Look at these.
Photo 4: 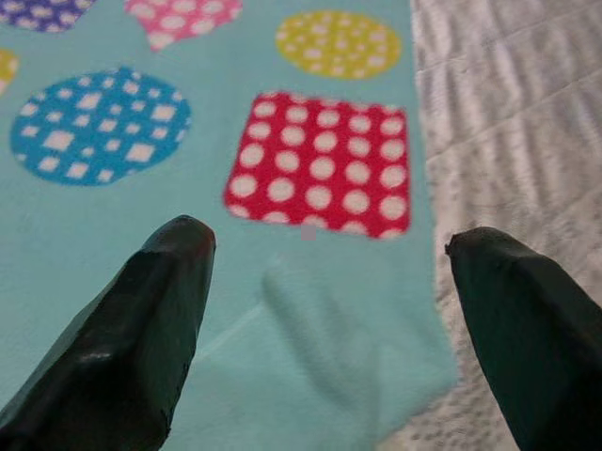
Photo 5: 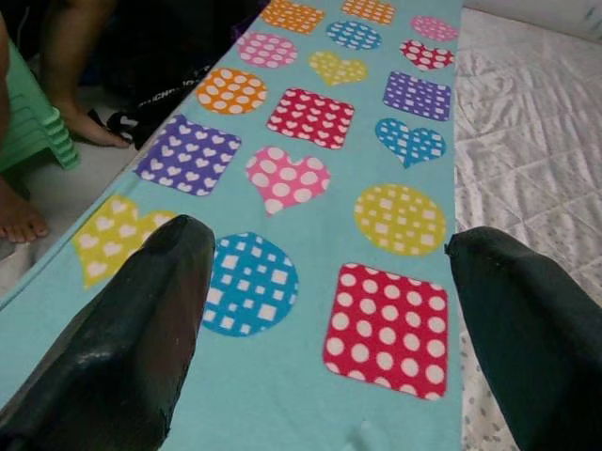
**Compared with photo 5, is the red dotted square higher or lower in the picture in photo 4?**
higher

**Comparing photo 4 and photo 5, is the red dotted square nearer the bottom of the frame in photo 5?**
yes

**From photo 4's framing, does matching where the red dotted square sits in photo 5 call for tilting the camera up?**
yes

